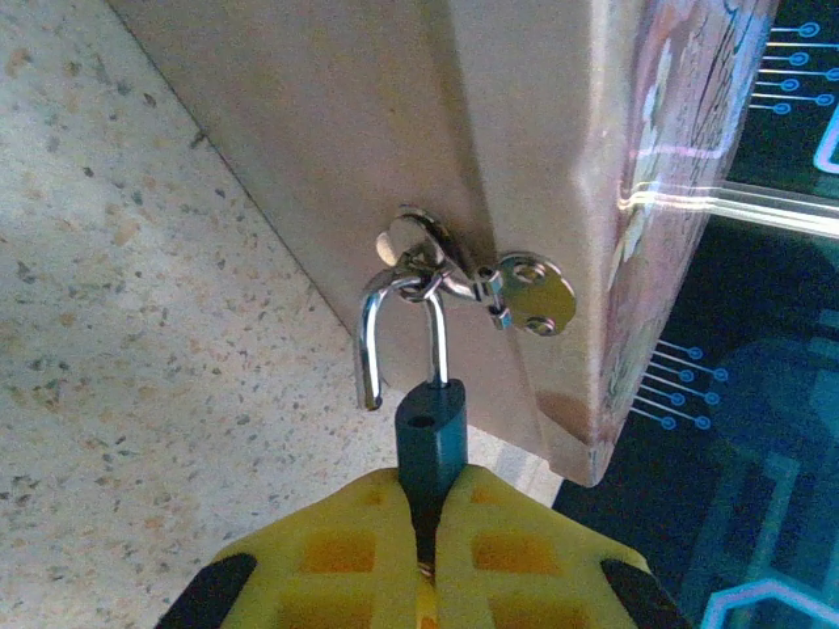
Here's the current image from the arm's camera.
(1) how much to move the arm left or right and up or down so it lines up with the padlock at pixel column 433, row 421
Solution: Adjust 1 mm to the right and 20 mm up.
(2) how much to move the arm left or right and up or down so it lines up with the pink tin at pixel column 392, row 118
Solution: Adjust 5 mm to the left and 65 mm up.
(3) how much to move the arm left or right and up or down so it lines up with the small round latch plate at pixel column 538, row 294
Solution: Adjust 18 mm to the right and 38 mm up.
(4) I'd like the distance from the camera to the pink tin at pixel column 392, row 118.
Solution: Roughly 68 mm from the viewpoint.
(5) What's the along-axis gap between the gripper tips and the small round latch plate at pixel column 538, row 294?
Solution: Something like 8 mm.
